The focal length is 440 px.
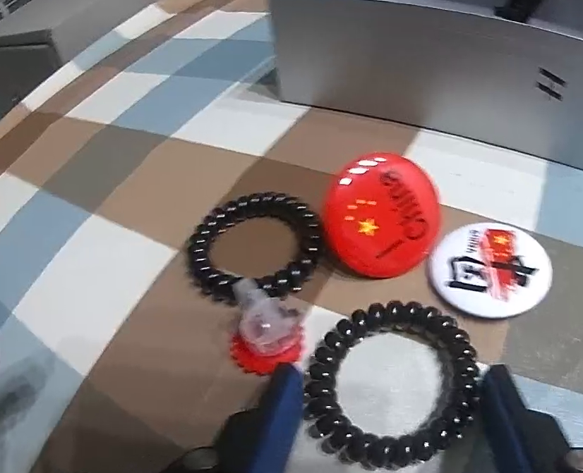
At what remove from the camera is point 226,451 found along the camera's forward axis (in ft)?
0.264

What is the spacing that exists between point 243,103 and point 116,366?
0.534ft

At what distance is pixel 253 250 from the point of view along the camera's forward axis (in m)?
0.167

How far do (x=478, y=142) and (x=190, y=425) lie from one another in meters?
0.173

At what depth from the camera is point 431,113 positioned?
0.195m

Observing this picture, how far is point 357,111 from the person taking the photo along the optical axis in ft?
0.714

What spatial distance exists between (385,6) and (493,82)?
5.8 centimetres

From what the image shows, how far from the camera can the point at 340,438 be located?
0.352 feet

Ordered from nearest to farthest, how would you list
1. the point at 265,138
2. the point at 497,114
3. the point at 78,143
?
1. the point at 497,114
2. the point at 265,138
3. the point at 78,143

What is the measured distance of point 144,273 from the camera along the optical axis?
0.169 metres

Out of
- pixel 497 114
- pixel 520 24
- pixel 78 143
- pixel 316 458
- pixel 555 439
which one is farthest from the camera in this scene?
pixel 78 143

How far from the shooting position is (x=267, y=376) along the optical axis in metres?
0.131

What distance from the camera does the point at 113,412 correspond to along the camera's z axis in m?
0.131

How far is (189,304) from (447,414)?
9.6 cm

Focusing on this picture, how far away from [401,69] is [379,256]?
3.84 inches

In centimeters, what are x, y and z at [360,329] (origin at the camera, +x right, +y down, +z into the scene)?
(2.1, 2.9, 13.0)

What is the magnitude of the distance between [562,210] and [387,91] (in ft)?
0.326

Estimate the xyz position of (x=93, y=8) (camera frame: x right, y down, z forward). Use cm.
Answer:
(-21.9, -23.3, 37.6)

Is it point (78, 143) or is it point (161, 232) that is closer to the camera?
point (161, 232)

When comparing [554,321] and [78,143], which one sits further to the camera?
[78,143]

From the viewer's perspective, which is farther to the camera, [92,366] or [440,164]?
[440,164]

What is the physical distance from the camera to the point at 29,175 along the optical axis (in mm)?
245

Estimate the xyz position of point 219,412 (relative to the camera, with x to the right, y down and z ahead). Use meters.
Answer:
(-0.024, 0.053, 0.125)
